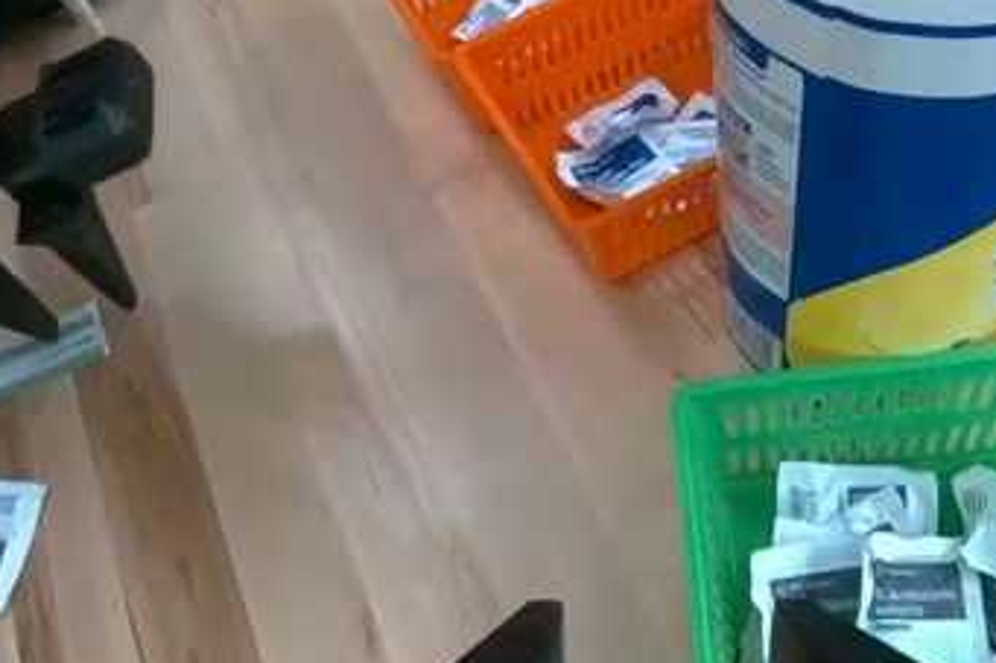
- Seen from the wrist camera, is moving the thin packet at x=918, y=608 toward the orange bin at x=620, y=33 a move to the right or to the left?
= left
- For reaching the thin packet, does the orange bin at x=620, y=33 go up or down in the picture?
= down
